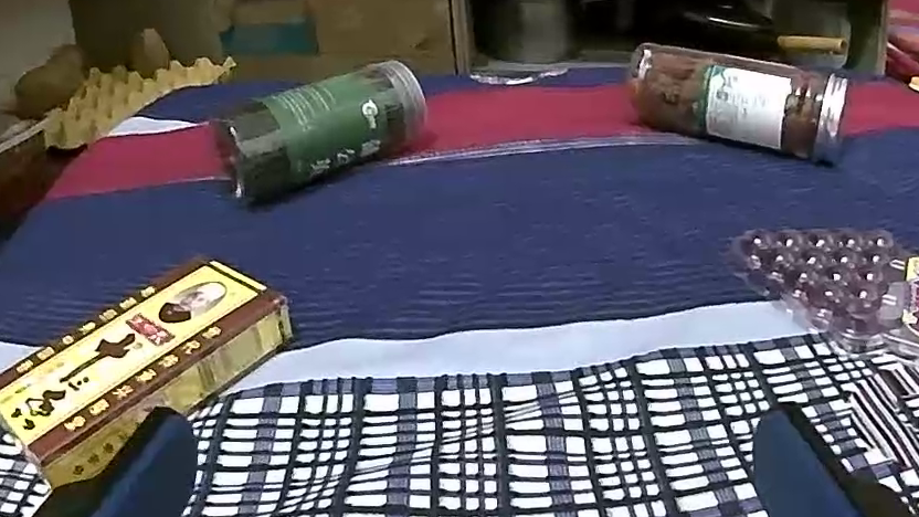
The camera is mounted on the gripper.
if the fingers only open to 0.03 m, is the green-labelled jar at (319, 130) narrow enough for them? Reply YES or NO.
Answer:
NO.
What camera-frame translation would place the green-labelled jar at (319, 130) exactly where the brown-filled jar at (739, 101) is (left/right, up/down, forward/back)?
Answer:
0.26 m right; 0.02 m up; 0.02 m forward.
